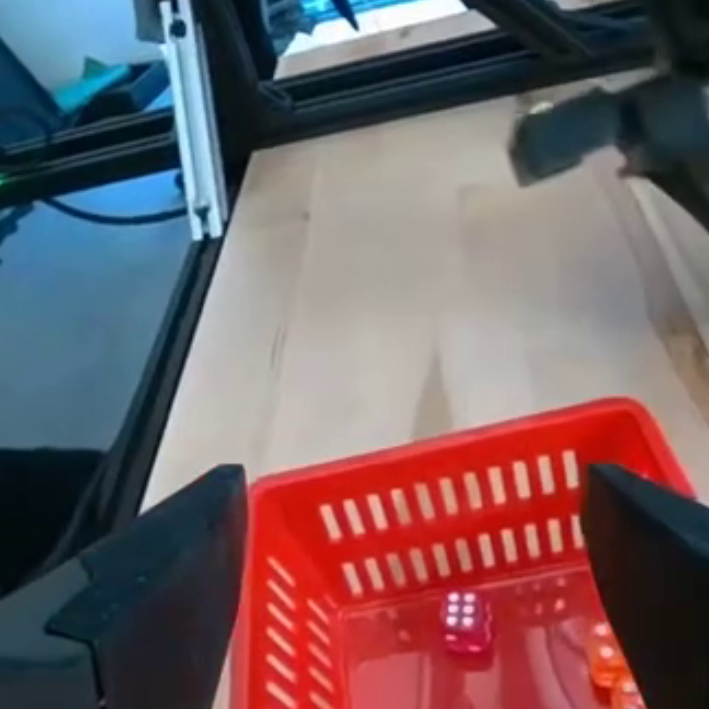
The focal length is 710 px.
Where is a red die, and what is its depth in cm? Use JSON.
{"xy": [467, 618], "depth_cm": 20.4}
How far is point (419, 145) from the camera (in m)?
0.458
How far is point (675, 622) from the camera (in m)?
0.080
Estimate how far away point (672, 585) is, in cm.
8.0
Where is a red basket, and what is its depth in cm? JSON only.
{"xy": [423, 519], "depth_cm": 21.0}
